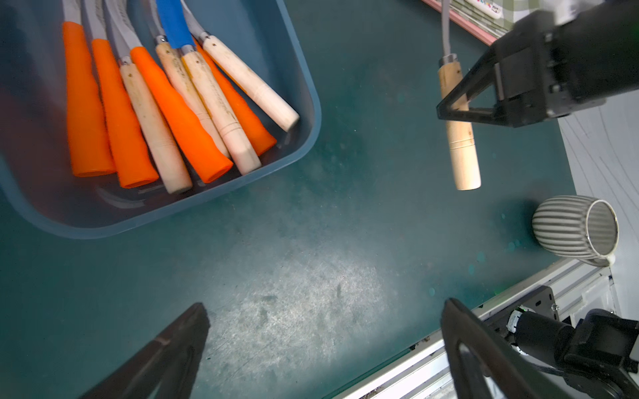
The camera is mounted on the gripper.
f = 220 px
dist point (120, 84) to point (184, 221) (inches) = 5.7
viewer distance to point (96, 201) (inches) = 8.5
3D distance between point (93, 33) and point (183, 77) (inches) = 3.8
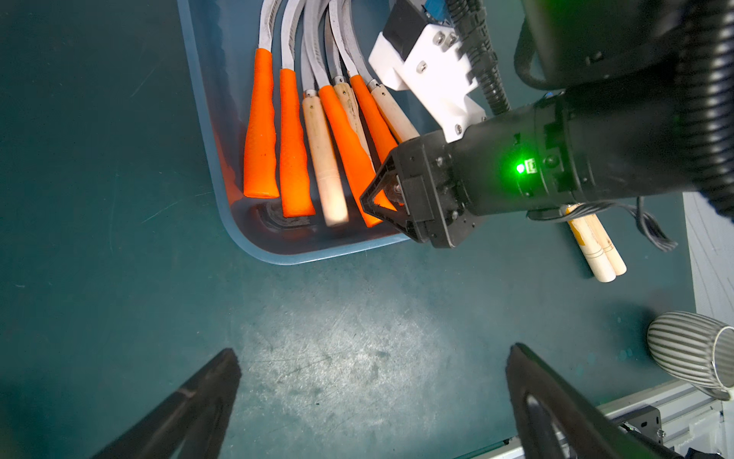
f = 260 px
dist point (499, 335) to point (263, 195) (inches) = 13.6
viewer distance to point (367, 337) (inches) = 11.7
3D distance between point (295, 234) and point (367, 337) (inches) = 5.5
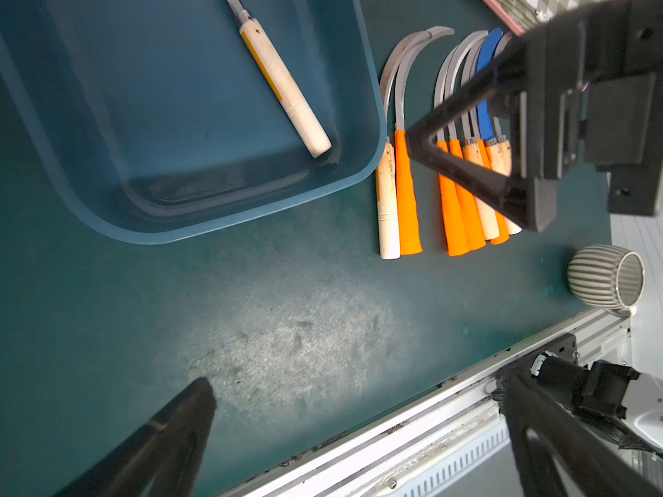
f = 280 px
dist point (618, 395) to point (226, 408) (inches) = 19.0
viewer distance to point (216, 265) (inches) = 11.1
3D distance between point (43, 134) and point (542, 469) (inches) = 11.1
